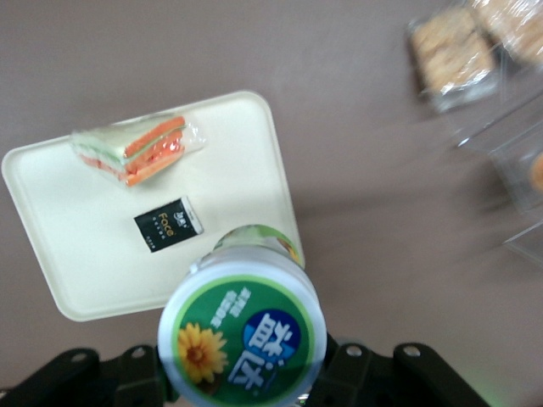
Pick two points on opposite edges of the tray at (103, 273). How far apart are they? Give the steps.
Actual span ≈ 37.8 cm
Opposite edges: (31, 242), (285, 177)
Span in pixels = √((285 − 31)² + (242 − 177)²) = 262 px
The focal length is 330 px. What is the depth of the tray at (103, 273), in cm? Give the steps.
Depth = focal length × actual span / span in pixels = 330 × 37.8 / 262 = 47.6 cm
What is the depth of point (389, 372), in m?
0.09
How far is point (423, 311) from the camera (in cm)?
46.8
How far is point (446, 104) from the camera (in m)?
0.35
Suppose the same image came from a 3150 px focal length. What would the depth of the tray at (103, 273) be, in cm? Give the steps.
Depth = focal length × actual span / span in pixels = 3150 × 37.8 / 262 = 454.5 cm
